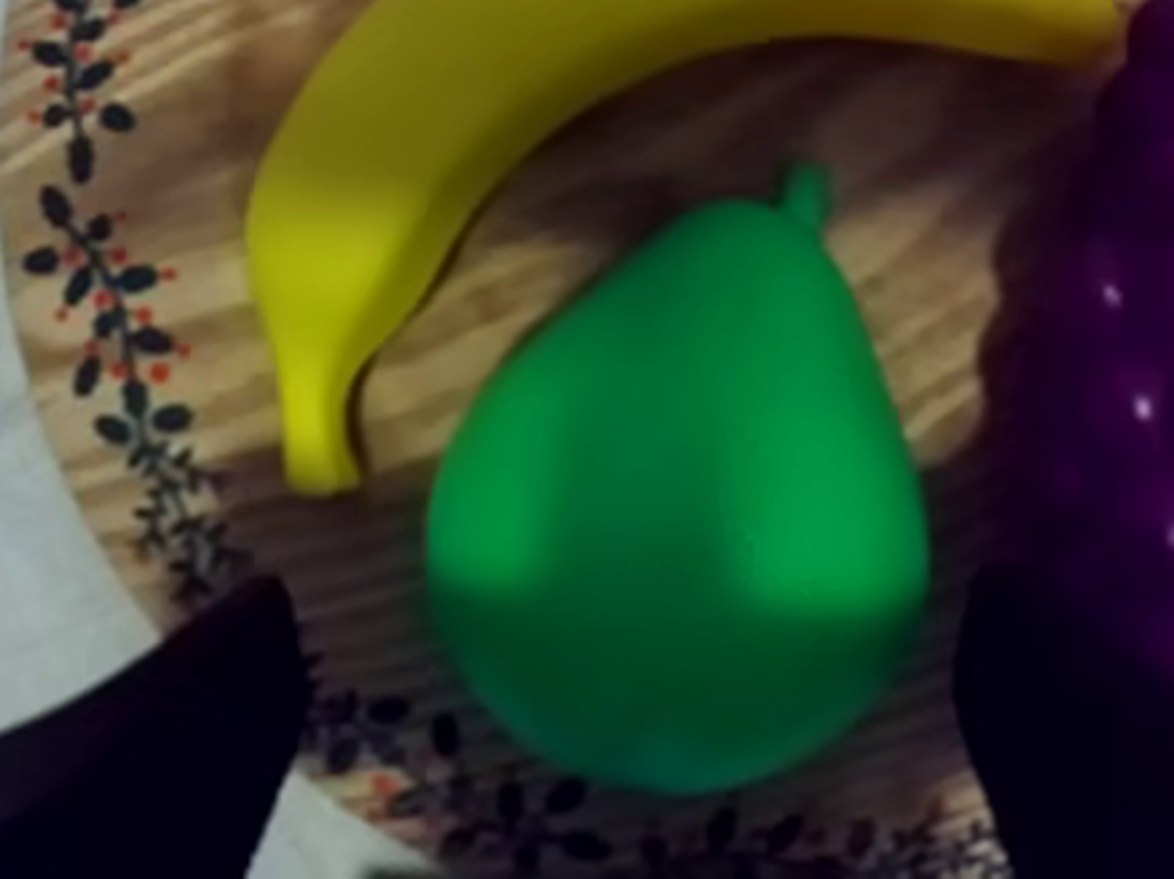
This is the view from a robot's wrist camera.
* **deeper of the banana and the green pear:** the banana
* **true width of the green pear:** 6 centimeters
